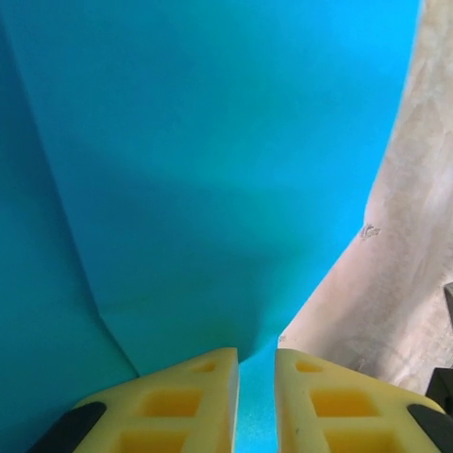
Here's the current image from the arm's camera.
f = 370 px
### What's the left/right, up/down, in/out move that gets the jaws onto the blue sheet at (213, 132)? Report lengths in cm. Use signs: + is right and down and forward.
[-0.8, -5.7, +0.3]

